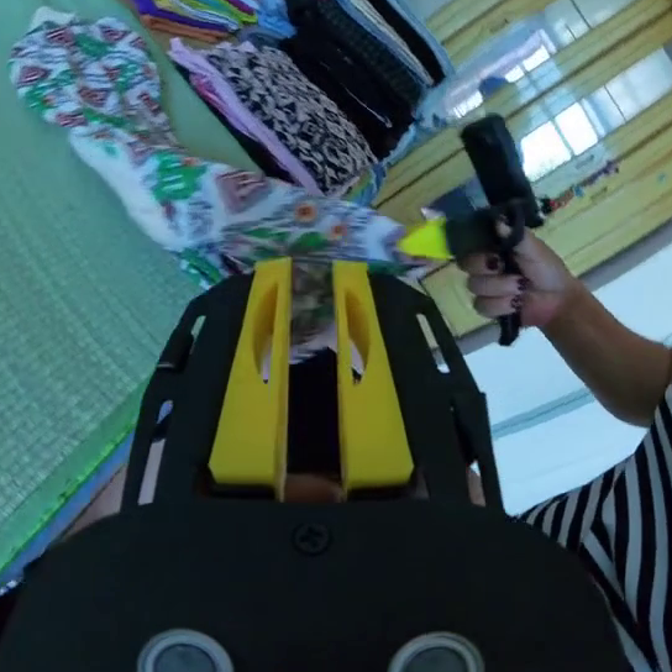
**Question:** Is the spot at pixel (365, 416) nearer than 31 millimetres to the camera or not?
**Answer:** No

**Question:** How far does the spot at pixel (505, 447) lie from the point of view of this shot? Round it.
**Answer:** 225 centimetres

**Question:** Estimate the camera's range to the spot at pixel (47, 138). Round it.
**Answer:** 32 centimetres

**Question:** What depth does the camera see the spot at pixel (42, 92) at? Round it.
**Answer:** 31 centimetres

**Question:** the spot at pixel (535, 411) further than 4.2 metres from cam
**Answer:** No

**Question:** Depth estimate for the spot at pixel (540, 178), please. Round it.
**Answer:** 135 centimetres

